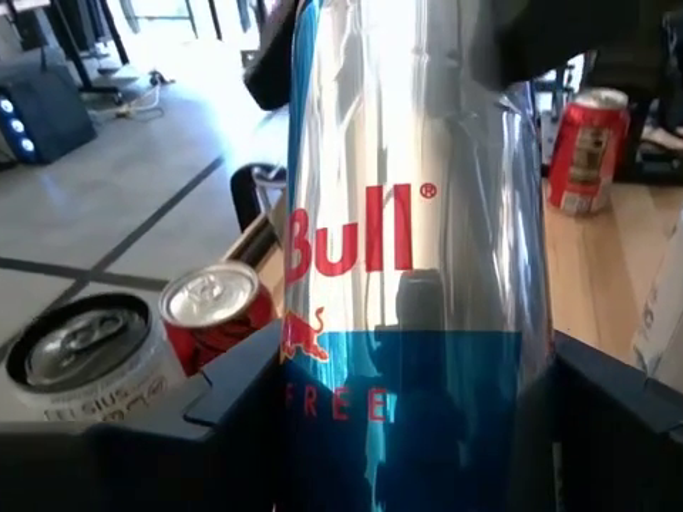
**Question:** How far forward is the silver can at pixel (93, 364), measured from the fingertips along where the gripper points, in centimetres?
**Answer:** 5 cm

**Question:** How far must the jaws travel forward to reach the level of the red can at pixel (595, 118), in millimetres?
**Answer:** 362 mm

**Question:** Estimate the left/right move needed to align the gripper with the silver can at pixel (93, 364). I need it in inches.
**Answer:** 4 in left

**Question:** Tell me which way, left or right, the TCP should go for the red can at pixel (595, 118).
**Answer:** right

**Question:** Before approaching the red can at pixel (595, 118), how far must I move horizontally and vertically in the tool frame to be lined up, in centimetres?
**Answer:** 21 cm right and 3 cm up

